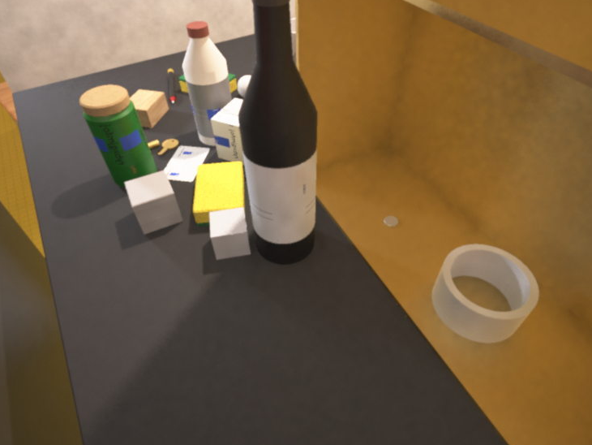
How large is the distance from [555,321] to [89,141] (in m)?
0.725

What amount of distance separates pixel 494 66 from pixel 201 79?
386mm

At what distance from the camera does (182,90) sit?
778 mm

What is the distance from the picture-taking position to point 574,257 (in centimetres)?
39.2

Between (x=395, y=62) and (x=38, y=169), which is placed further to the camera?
(x=38, y=169)

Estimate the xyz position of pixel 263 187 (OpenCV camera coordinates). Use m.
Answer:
(-0.033, -0.036, 0.388)

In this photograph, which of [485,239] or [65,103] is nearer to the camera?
[485,239]

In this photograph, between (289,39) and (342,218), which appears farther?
(342,218)

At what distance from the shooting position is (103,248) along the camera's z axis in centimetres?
49.8

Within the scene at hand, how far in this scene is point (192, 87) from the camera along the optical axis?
0.580m

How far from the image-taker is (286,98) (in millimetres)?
329

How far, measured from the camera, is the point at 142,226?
1.650 feet

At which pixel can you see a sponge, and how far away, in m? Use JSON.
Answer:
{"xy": [217, 190], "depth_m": 0.528}

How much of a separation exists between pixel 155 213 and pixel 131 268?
74 mm

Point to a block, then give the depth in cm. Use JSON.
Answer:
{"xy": [149, 106], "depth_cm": 67.3}

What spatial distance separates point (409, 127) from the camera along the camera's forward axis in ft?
1.850

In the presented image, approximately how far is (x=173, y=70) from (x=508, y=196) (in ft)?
2.323

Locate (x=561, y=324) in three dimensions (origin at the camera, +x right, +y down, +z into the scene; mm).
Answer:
(280, 107, 406)

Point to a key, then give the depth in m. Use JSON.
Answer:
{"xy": [169, 145], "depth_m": 0.648}

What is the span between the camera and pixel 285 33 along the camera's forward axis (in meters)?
0.303

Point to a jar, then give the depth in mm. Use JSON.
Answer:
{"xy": [117, 132], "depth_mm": 507}
